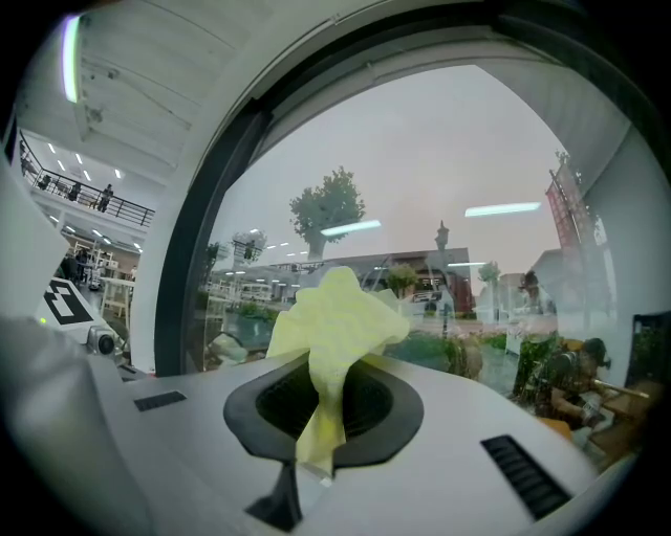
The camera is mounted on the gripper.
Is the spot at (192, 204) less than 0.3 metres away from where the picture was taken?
Nope.
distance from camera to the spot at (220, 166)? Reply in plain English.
The spot at (220, 166) sits about 0.600 metres away.
